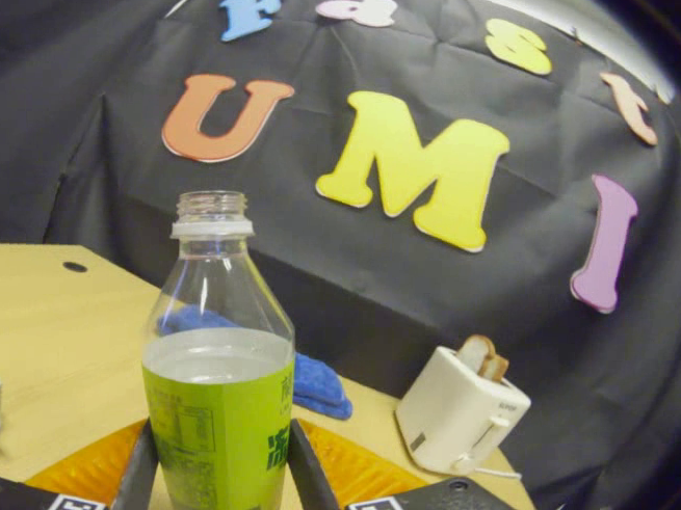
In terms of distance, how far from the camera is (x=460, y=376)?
0.425 metres

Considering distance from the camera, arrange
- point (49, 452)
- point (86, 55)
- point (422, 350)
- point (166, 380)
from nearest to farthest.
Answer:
point (166, 380), point (49, 452), point (422, 350), point (86, 55)

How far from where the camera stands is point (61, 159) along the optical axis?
0.735m

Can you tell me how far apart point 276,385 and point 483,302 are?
0.574 m

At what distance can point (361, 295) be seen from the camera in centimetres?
62.2

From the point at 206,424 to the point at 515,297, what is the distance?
624 millimetres

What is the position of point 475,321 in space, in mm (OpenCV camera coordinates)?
(265, 131, 589)

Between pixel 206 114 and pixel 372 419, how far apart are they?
0.877 m

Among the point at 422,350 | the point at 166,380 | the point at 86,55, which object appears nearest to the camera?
the point at 166,380

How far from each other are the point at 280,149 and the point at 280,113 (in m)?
0.120

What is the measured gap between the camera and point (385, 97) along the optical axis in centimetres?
71.4

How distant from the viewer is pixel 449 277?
0.611 m

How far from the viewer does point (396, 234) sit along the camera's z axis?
0.642 meters

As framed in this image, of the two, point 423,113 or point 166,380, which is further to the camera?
point 423,113

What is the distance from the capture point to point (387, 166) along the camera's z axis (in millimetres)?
674

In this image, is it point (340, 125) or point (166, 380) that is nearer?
point (166, 380)

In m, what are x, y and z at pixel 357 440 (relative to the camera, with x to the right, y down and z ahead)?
(0.045, 0.290, 0.407)

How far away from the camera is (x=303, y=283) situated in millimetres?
641

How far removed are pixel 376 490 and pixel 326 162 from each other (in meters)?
0.686

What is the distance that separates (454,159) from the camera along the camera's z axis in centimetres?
65.8

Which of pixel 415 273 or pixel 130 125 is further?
pixel 130 125

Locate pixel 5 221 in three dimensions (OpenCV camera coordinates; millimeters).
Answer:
(-953, -143, 606)

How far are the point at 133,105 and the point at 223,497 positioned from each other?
3.631 ft
